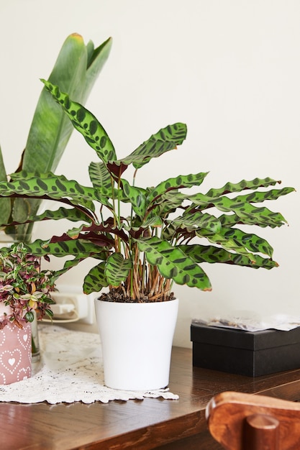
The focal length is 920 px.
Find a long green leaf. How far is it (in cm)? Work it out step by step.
Position in the image: (52, 118)
Edges: (18, 231), (90, 42)
Span in the image = √((90 - 18)² + (231 - 42)²) = 202 px
Actual span ≈ 37.4 cm
Distance = focal length × actual span / span in the image = 920 × 37.4 / 202 = 170.3 cm
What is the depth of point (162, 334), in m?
1.465
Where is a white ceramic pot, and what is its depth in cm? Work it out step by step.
Position in the image: (137, 343)
Edges: (136, 303), (137, 389)
Span in the image = √((137 - 136)² + (389 - 303)²) = 86 px
Actual span ≈ 13.7 cm
Distance = focal length × actual span / span in the image = 920 × 13.7 / 86 = 146.6 cm
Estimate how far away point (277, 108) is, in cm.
174.8
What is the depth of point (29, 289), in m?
1.538
